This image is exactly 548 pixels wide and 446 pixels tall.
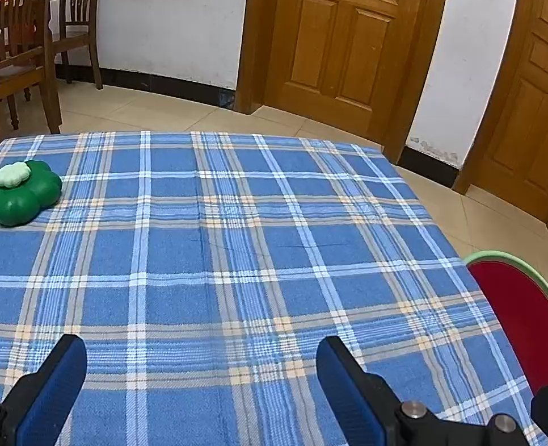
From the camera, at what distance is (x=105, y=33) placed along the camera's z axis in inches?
73.20

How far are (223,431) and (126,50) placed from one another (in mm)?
2314

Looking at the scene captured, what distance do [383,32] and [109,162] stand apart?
71.20 inches

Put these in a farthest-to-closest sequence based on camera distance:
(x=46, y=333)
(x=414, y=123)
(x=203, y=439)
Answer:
(x=414, y=123), (x=46, y=333), (x=203, y=439)

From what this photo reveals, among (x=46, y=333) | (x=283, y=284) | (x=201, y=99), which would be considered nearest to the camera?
(x=46, y=333)

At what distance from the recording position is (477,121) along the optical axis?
61.65 inches

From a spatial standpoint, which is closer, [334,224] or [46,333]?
[46,333]

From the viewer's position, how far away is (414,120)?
1.689 m

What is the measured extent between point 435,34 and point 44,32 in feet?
5.844

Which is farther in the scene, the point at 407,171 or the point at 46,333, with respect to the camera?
the point at 407,171

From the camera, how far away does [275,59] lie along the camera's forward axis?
1.942 m

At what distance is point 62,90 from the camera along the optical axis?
196.0cm

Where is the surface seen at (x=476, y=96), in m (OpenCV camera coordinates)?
(1.065, -0.642, 1.494)

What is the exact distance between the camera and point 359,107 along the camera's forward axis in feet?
6.383

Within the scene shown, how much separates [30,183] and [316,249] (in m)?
0.284

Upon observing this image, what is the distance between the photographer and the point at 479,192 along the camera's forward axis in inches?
74.01

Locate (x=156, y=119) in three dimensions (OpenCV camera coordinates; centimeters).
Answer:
(-61.1, -56.7, 175.0)

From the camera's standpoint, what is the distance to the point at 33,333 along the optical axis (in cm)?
19.3

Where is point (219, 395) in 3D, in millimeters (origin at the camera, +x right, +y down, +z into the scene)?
(-31, 107, 197)

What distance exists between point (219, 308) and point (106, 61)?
2347 millimetres

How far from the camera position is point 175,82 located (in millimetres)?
1976

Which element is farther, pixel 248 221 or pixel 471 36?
pixel 471 36

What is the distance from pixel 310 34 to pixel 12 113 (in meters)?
1.708
